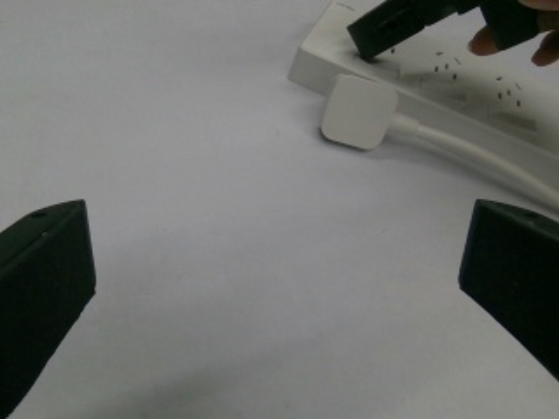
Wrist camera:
the surface at (194, 224) vs the white power strip seen at (493, 96) closest:
surface at (194, 224)
foreground pick, the surface at (103, 315) vs the surface at (514, 177):
surface at (103, 315)
straight-line distance the white power strip seen at (493, 96) to the surface at (217, 128) (cm):
18
farther from lens, the surface at (198, 374) or the surface at (34, 350):
surface at (198, 374)
closer one (the surface at (217, 128), the surface at (381, 274)):
surface at (381, 274)
straight-line distance the surface at (381, 274) to the surface at (194, 224) (cm):
9
